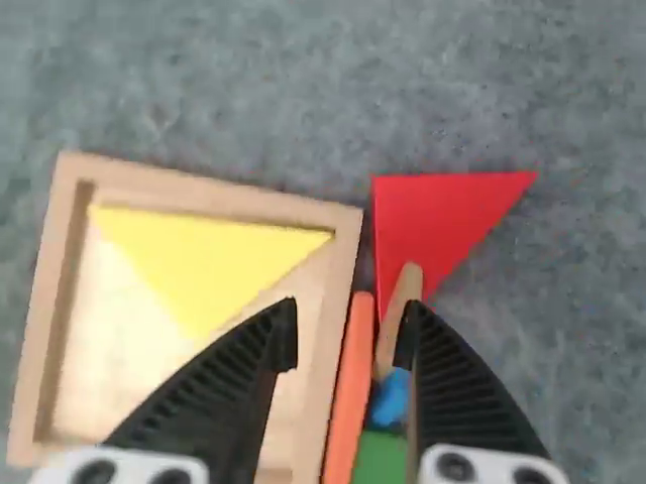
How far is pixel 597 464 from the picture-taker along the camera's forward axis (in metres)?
0.193

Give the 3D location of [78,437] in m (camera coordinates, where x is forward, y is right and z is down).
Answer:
(0.186, -0.097, 0.081)

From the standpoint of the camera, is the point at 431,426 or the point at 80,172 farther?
the point at 80,172

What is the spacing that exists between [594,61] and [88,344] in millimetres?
242

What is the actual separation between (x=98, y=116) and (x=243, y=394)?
0.492ft

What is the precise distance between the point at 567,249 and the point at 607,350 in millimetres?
46

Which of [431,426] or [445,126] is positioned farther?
[445,126]

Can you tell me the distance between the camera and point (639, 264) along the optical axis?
0.635 ft

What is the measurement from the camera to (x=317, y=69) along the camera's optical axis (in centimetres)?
19.3

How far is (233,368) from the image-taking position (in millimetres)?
98

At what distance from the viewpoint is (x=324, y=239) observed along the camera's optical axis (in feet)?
0.593

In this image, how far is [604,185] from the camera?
194mm

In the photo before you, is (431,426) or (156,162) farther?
(156,162)

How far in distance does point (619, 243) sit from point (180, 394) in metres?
0.188

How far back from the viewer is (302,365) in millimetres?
185

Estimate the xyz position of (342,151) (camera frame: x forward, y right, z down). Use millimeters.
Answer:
(193, 11, -36)

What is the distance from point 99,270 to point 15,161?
57 mm

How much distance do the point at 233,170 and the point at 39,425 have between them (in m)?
0.128

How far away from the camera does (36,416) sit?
0.182m

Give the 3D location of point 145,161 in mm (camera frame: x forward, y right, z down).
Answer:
(191, -71, -31)

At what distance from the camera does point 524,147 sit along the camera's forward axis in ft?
0.636
